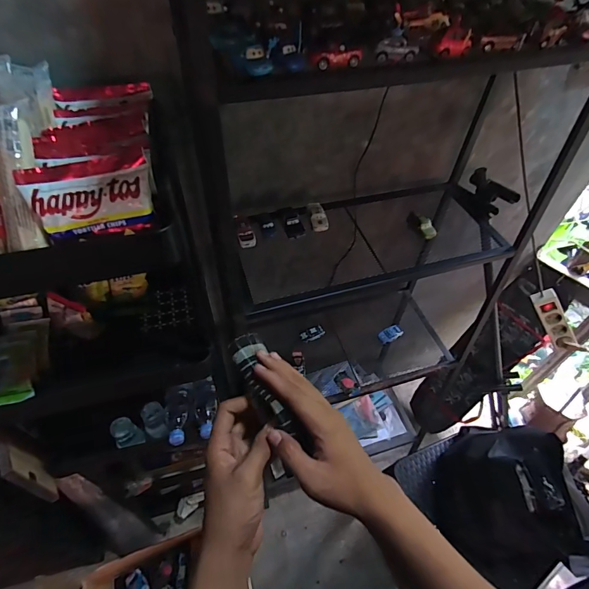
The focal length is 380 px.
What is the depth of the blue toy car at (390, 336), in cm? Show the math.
Edge pixels: (380, 341), (401, 328)
True size ≈ 7.0 cm
Apparent size = √((401 - 380)² + (341 - 328)²) = 25 px
Distance from the camera = focal length × true size / apparent size = 380 × 7.0 / 25 = 106.4 cm
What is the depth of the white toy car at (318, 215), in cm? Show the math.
Edge pixels: (314, 203), (322, 232)
True size ≈ 6.2 cm
Apparent size = √((322 - 314)² + (232 - 203)²) = 30 px
Distance from the camera = focal length × true size / apparent size = 380 × 6.2 / 30 = 78.5 cm
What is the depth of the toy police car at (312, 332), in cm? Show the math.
Edge pixels: (300, 339), (324, 329)
True size ≈ 7.3 cm
Apparent size = √((324 - 300)² + (339 - 329)²) = 26 px
Distance from the camera = focal length × true size / apparent size = 380 × 7.3 / 26 = 106.7 cm
